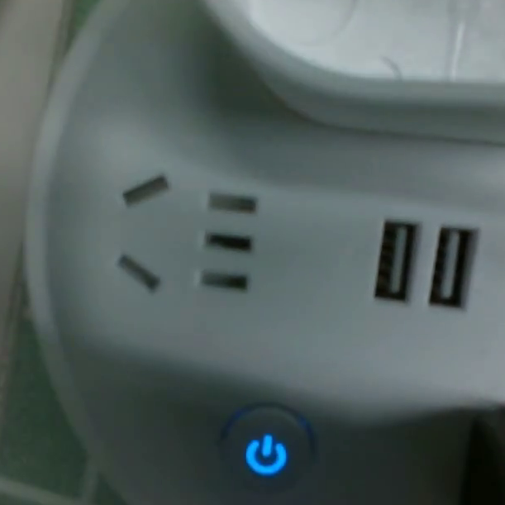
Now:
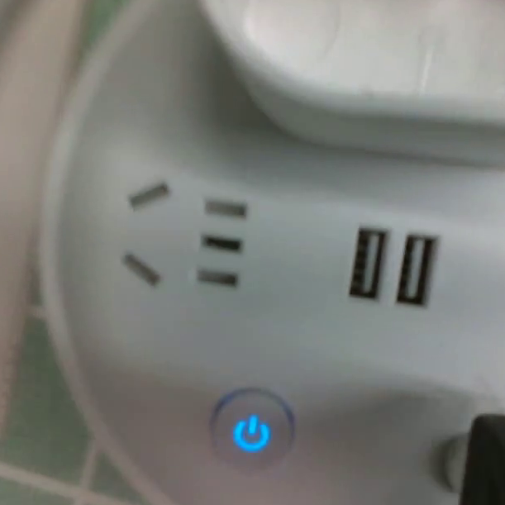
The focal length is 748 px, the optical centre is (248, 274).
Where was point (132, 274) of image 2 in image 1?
[128, 278]
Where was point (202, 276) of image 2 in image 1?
[206, 278]
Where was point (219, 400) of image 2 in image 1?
[228, 417]
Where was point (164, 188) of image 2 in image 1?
[162, 182]
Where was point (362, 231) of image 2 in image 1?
[388, 225]
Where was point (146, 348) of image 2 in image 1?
[147, 359]
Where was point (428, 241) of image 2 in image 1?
[464, 234]
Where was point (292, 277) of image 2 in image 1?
[309, 278]
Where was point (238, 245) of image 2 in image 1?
[247, 243]
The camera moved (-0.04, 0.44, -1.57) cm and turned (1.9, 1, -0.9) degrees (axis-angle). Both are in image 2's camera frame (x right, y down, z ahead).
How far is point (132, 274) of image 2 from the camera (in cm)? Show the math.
Same point in image 1: (128, 278)
Lens distortion: small
Corrected for the turn = (128, 278) rotated by (-1.9, -1, 0.9) degrees = (114, 301)
Shift in y = 301 - 274 = 27 px
Pixels from centre = 301 - 274 = 27 px
Depth = (focal length * move down - pixels from centre * move ahead) / shift = (748 * 0.44 - 27 * (-1.57)) / 27 = (329.12 - (-42.39)) / 27 = 371.51 / 27 = 13.8 cm
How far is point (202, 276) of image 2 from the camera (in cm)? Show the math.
Same point in image 1: (206, 278)
Lens distortion: small
Corrected for the turn = (206, 278) rotated by (-1.9, -1, 0.9) degrees = (193, 302)
Shift in y = 302 - 276 = 26 px
Pixels from centre = 302 - 274 = 28 px
Depth = (focal length * move down - pixels from centre * move ahead) / shift = (748 * 0.44 - 28 * (-1.57)) / 26 = (329.12 - (-43.96)) / 26 = 373.08 / 26 = 14.3 cm
